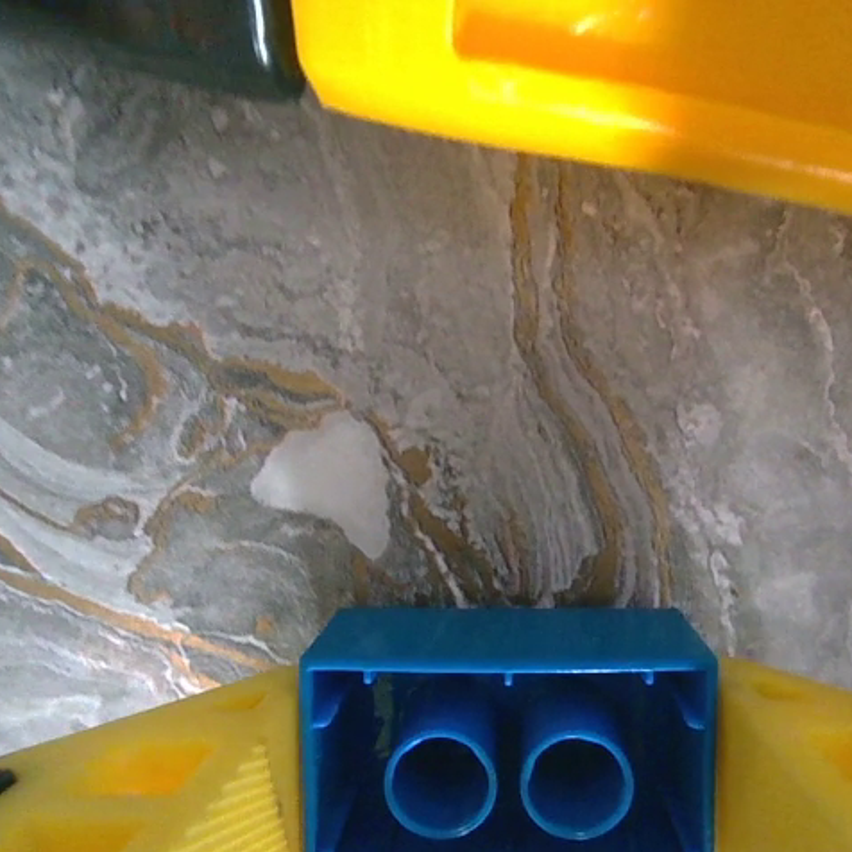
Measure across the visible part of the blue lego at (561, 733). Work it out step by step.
True size ≈ 4.7 cm
Edges: (301, 733), (715, 733)
Size in pixels = 715 - 301 = 414 px
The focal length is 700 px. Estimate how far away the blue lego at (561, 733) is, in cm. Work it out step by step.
Depth = focal length * true size / size in pixels = 700 * 4.7 / 414 = 7.9 cm
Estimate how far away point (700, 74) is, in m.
0.062
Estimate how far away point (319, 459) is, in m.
0.101
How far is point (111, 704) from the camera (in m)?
0.104
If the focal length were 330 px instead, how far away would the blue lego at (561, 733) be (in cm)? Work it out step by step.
Depth = focal length * true size / size in pixels = 330 * 4.7 / 414 = 3.7 cm
